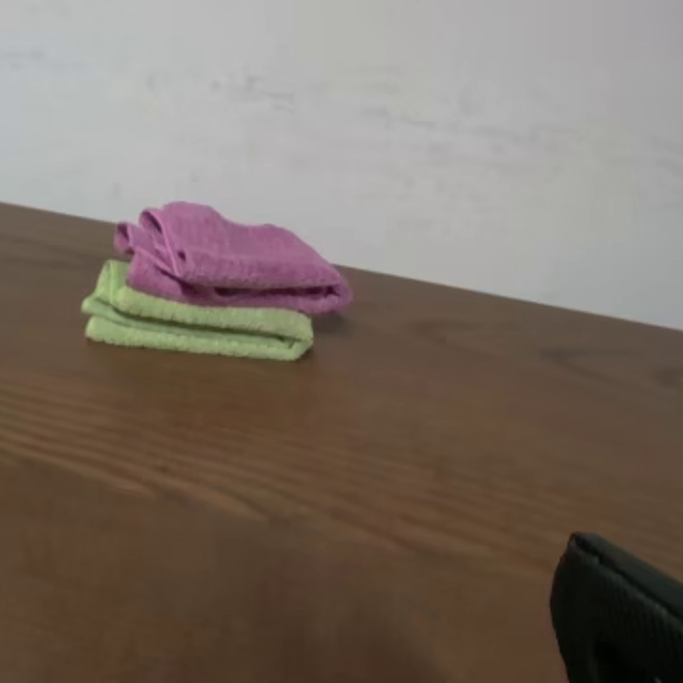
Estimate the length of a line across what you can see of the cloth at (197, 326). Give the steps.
Actual size: about 15.6 cm
Edge pixels: (90, 296), (300, 356)
Apparent size = sqrt((300 - 90)^2 + (356 - 296)^2) = 218 px
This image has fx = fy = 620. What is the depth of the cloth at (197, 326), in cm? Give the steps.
Depth = focal length * actual size / apparent size = 620 * 15.6 / 218 = 44.4 cm
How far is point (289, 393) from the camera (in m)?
0.424
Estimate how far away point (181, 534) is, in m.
0.309
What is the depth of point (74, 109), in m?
0.633
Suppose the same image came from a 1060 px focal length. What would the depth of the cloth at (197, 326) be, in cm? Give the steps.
Depth = focal length * actual size / apparent size = 1060 * 15.6 / 218 = 75.9 cm
